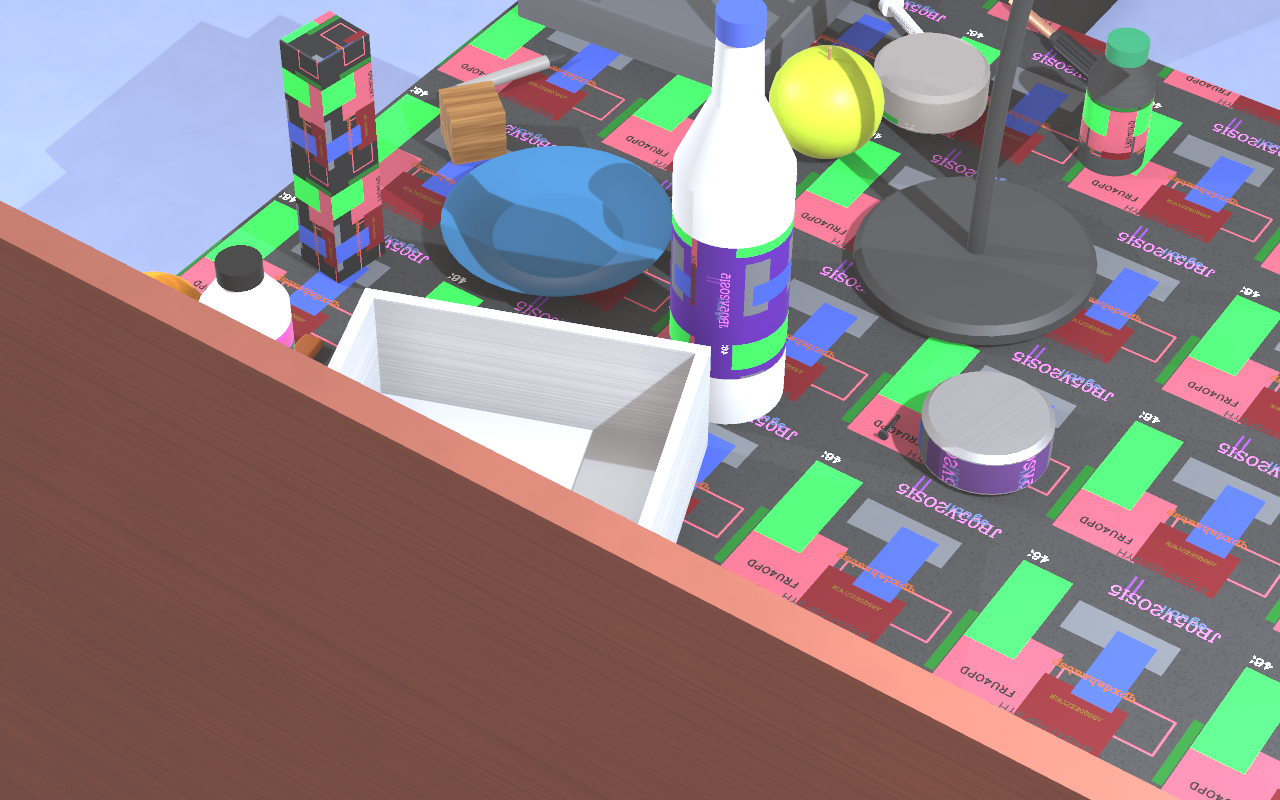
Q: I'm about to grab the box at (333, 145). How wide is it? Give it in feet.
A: 0.2
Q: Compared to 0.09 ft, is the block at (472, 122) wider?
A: Yes.
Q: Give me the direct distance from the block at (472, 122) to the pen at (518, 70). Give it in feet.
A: 0.3
